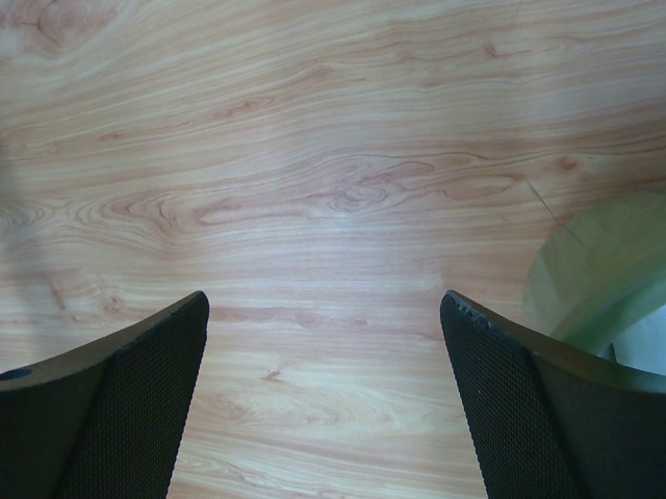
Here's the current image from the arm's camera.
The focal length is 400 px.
Along the viewing direction, how far away is pixel column 485, row 436 (cm)?
11.2 cm

What depth does the camera see pixel column 32, row 340 at (cm)?
50.6 cm

What is the distance between pixel column 32, row 340 and pixel column 250, row 82, measured point to point (cm)?
44.7 cm

which one is more distant pixel column 378, row 108 or pixel column 508, row 326
pixel column 378, row 108

does pixel column 284, row 81 sit further than 50 cm away from the lens
(yes/no)
no

what depth is pixel column 314, row 51 at
(Unit: cm)
28.0 cm

I need to know if pixel column 250, row 82 is closer than 20 cm to the camera. (yes/no)
no

